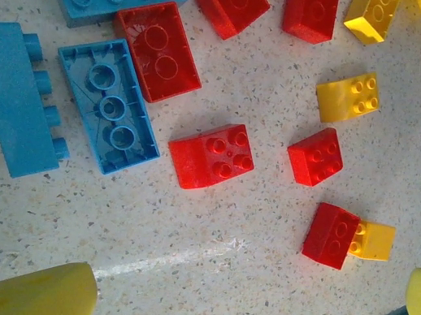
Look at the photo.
the long blue lego at (22, 97) lateral offset from jaws ... left by 9.8 centimetres
gripper centering move for the upturned blue lego at (108, 106) ... left by 7.5 centimetres, up by 2.6 centimetres
wrist image vertical delta from the tool axis to the long blue lego at (22, 97) ... up by 3.8 centimetres
the red lego at (334, 232) left-right offset from the jaws ... right by 6.9 centimetres
remaining stroke from the jaw tips to the upturned blue lego at (108, 106) ... 9.3 centimetres
